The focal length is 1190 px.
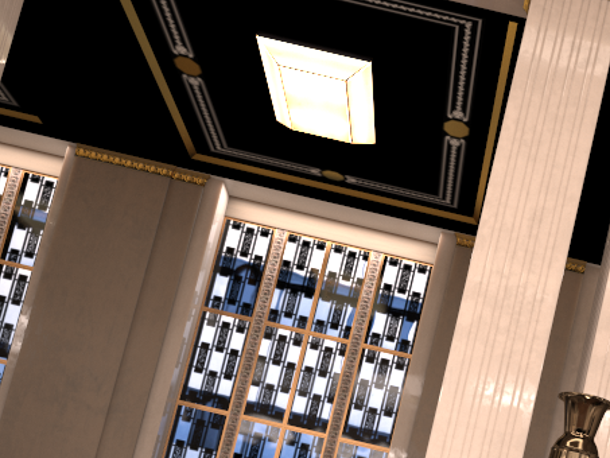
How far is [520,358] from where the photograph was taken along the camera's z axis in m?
8.69

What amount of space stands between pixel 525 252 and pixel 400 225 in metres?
7.45

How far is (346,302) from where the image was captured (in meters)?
16.5

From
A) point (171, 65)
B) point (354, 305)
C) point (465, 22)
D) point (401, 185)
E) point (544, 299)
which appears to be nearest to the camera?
point (544, 299)

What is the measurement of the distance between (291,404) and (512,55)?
6.59m

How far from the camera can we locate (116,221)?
53.9 ft

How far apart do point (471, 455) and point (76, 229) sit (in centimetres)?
914

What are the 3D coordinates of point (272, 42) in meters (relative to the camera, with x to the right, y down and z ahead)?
(-0.29, -1.80, 12.52)

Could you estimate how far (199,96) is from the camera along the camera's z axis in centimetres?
1450

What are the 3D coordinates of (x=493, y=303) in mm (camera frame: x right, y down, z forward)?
(1396, 536, 8835)

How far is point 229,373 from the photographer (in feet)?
53.6

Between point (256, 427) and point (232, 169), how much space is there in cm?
343

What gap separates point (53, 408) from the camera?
51.5 feet

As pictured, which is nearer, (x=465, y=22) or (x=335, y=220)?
(x=465, y=22)

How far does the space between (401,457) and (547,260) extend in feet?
22.6

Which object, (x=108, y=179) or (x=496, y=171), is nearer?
(x=496, y=171)

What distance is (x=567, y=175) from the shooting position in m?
9.11

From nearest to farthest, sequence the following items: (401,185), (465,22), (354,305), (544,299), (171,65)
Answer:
(544,299)
(465,22)
(171,65)
(401,185)
(354,305)

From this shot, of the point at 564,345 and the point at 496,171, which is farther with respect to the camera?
the point at 564,345

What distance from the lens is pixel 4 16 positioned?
1035 centimetres

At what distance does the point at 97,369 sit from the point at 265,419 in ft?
7.48

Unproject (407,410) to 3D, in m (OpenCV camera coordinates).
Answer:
(1.32, 2.33, 15.42)

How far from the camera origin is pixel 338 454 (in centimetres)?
1587
